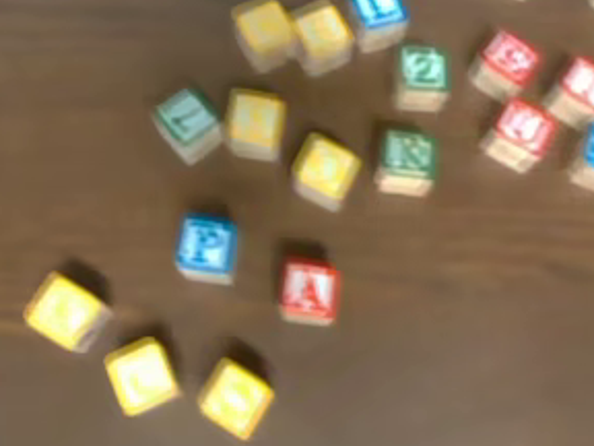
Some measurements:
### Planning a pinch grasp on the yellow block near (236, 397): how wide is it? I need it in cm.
Approx. 3.5 cm

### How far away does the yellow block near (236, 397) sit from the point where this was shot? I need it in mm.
Approx. 365 mm

